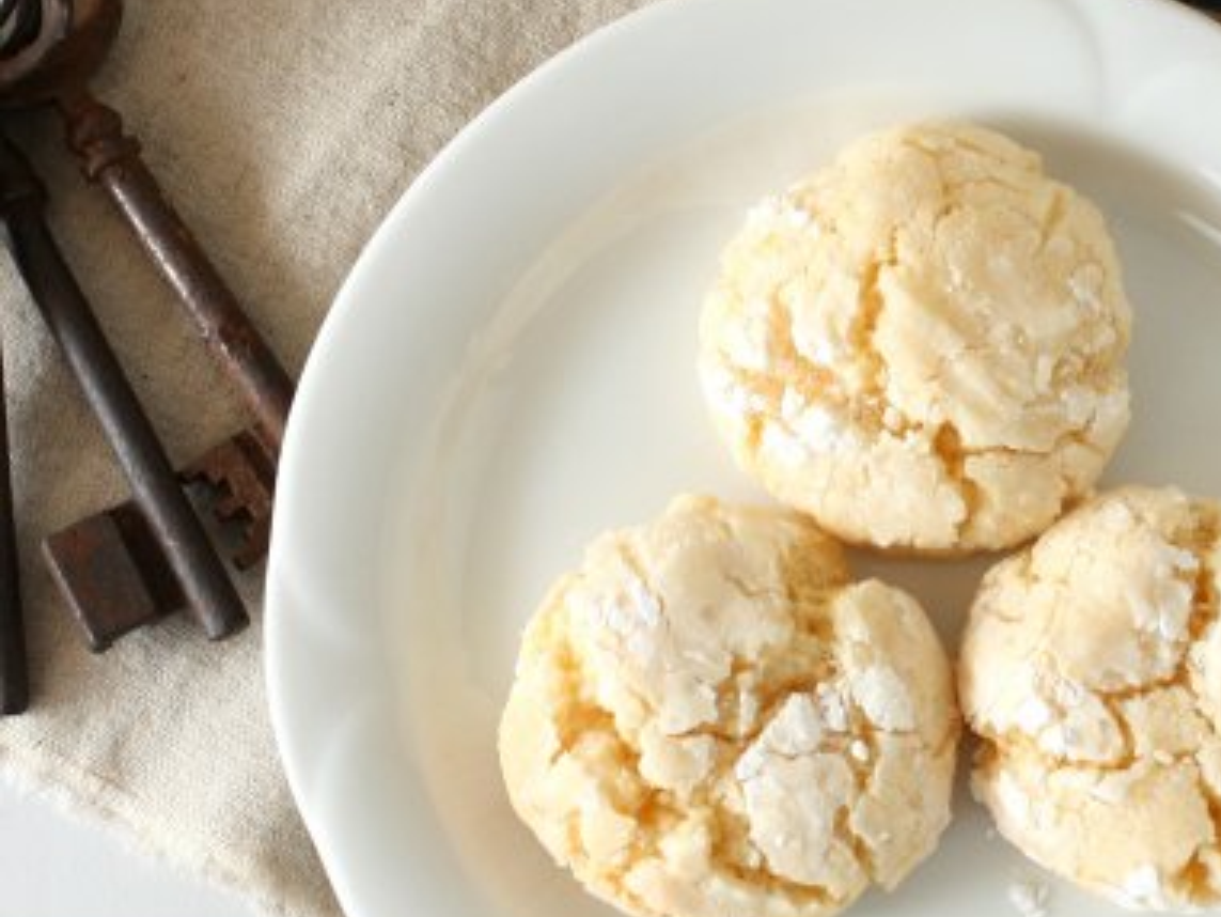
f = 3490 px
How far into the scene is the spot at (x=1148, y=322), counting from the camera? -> 23.2 in.
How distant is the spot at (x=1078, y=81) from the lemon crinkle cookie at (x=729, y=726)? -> 4.8 in.
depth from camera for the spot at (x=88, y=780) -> 23.2 in.
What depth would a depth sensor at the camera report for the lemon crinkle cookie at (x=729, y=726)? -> 21.4 in.
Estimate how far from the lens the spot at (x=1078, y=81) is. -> 22.8 in.
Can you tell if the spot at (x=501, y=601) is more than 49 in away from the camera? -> No.
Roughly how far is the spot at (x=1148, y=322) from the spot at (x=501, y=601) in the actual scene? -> 4.7 in.
